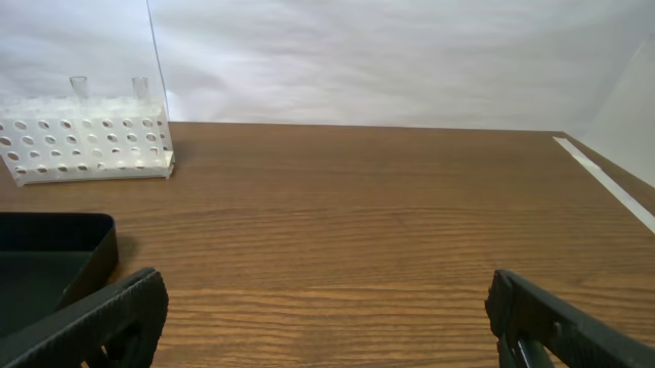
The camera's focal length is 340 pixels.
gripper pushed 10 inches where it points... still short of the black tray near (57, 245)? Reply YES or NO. NO.
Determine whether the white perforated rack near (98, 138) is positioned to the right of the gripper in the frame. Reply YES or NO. NO.
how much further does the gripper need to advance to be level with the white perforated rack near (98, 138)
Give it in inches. ~11.2 inches.
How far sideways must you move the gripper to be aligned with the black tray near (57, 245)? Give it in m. Left 0.271 meters.
